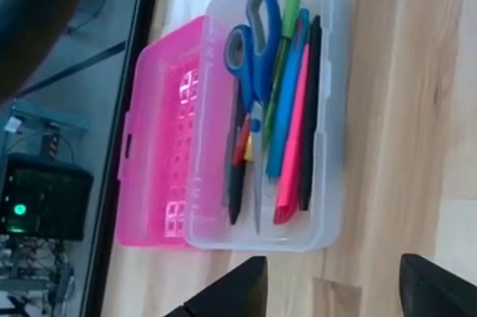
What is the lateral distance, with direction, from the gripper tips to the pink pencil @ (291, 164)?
left 1.6 cm
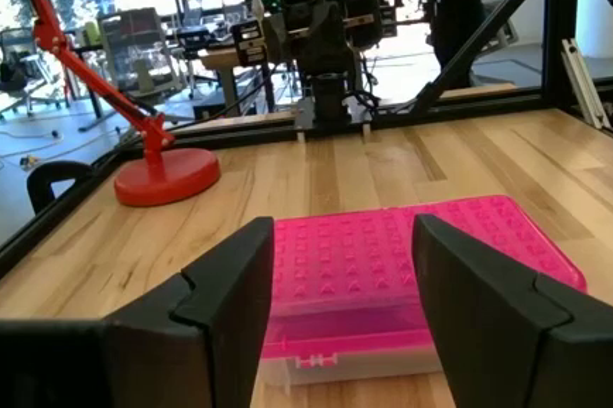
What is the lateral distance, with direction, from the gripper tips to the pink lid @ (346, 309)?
right 1.5 cm
